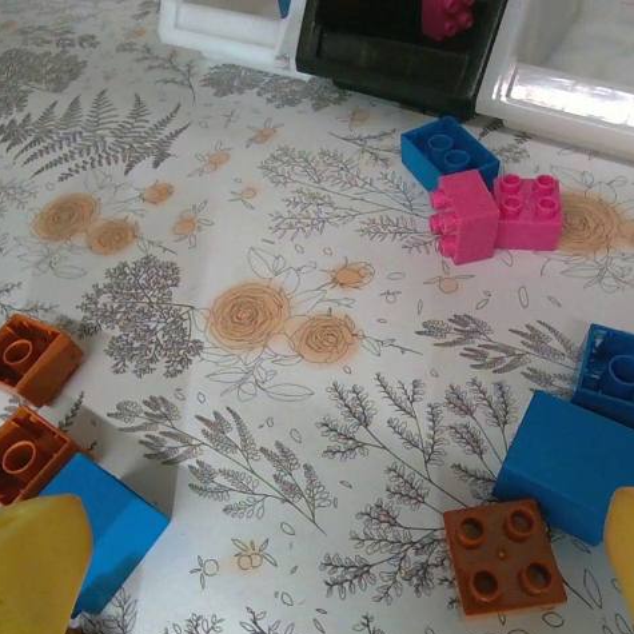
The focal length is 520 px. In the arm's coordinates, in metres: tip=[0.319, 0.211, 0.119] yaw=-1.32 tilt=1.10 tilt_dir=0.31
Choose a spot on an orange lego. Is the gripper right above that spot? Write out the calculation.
Orange lego: pixel (505, 566)
Where the gripper would land: (381, 611)
Gap right in the image ~ 0.040 m
Gap up in the image ~ 0.008 m
Image right, in the arm's axes = (cos(yaw), sin(yaw)) = (cos(-1.32), sin(-1.32)) = (0.248, -0.969)
Image up, in the arm's axes = (-sin(yaw), cos(yaw)) = (0.969, 0.248)
Move = gap right * image right + gap up * image up = 0.040 * (0.248, -0.969) + 0.008 * (0.969, 0.248) = (0.018, -0.037) m
Target = tip + move = (0.319, 0.211) + (0.018, -0.037) = (0.337, 0.174) m
Length of the move = sqrt(0.018**2 + (-0.037)**2) = 0.041 m
Lined up (within 0.02 m)? 0.041 >= 0.02, so no
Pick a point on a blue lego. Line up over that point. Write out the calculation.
Blue lego: pixel (570, 457)
Where the gripper would land: (381, 611)
Gap right in the image ~ 0.064 m
Gap up in the image ~ 0.037 m
Image right, in the arm's axes = (cos(yaw), sin(yaw)) = (cos(-1.32), sin(-1.32)) = (0.248, -0.969)
Image up, in the arm's axes = (-sin(yaw), cos(yaw)) = (0.969, 0.248)
Move = gap right * image right + gap up * image up = 0.064 * (0.248, -0.969) + 0.037 * (0.969, 0.248) = (0.052, -0.053) m
Target = tip + move = (0.319, 0.211) + (0.052, -0.053) = (0.371, 0.158) m
Length of the move = sqrt(0.052**2 + (-0.053)**2) = 0.074 m
Lined up to begin with (within 0.02 m)? 0.074 >= 0.02, so no
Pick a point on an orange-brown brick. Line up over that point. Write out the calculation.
Orange-brown brick: pixel (15, 463)
Where the gripper would land: (381, 611)
Gap right in the image ~ -0.140 m
Gap up in the image ~ 0.051 m
Image right, in the arm's axes = (cos(yaw), sin(yaw)) = (cos(-1.32), sin(-1.32)) = (0.248, -0.969)
Image up, in the arm's axes = (-sin(yaw), cos(yaw)) = (0.969, 0.248)
Move = gap right * image right + gap up * image up = -0.140 * (0.248, -0.969) + 0.051 * (0.969, 0.248) = (0.015, 0.148) m
Target = tip + move = (0.319, 0.211) + (0.015, 0.148) = (0.334, 0.359) m
Length of the move = sqrt(0.015**2 + 0.148**2) = 0.149 m
Lined up to begin with (within 0.02 m)? 0.149 >= 0.02, so no
